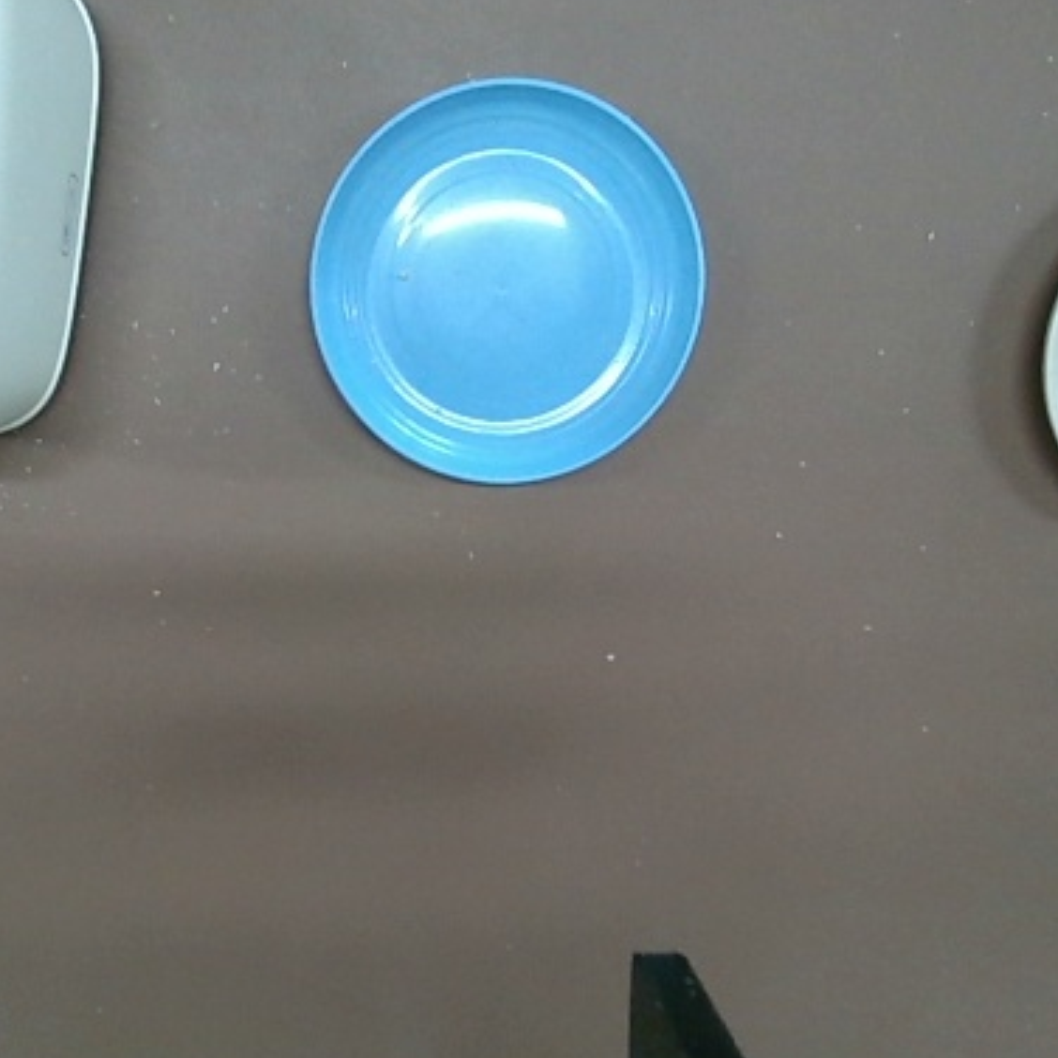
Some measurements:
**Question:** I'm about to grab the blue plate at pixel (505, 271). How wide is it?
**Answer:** 198 millimeters

